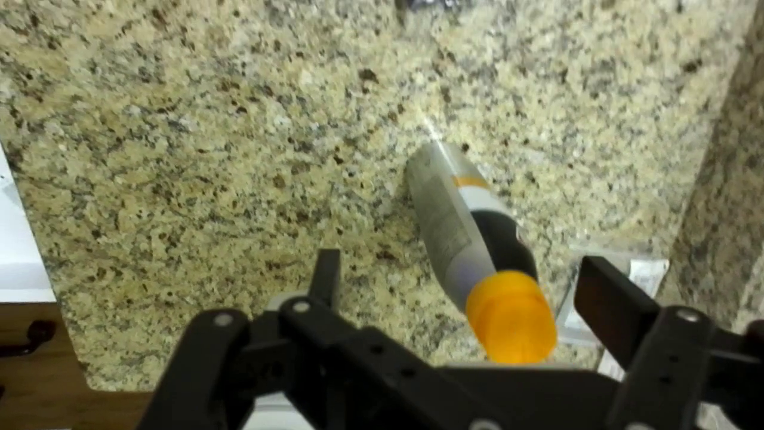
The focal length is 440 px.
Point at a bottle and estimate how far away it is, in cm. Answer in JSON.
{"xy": [478, 252], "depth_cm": 20.1}
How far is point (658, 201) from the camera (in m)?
0.367
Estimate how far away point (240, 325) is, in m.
0.105
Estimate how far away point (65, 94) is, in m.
0.310
